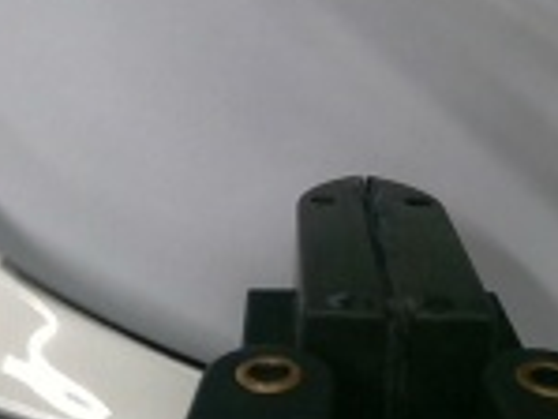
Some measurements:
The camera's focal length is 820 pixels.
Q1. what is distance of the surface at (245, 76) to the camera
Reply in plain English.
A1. Along the camera's viewing axis, the surface at (245, 76) is 12.2 centimeters out.

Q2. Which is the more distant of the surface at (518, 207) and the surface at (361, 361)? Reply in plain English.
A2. Between the surface at (518, 207) and the surface at (361, 361), the greater distance from the camera belongs to the surface at (518, 207).

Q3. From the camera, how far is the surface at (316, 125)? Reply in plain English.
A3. The distance between the camera and the surface at (316, 125) comes out to 11.9 centimeters.

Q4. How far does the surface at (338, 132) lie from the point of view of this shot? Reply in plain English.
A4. The estimated depth of the surface at (338, 132) from the camera is 11.8 centimeters.

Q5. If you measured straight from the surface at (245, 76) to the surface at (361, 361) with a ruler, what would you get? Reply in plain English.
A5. Taking depth into account, the surface at (245, 76) and the surface at (361, 361) are 6.2 centimeters apart.

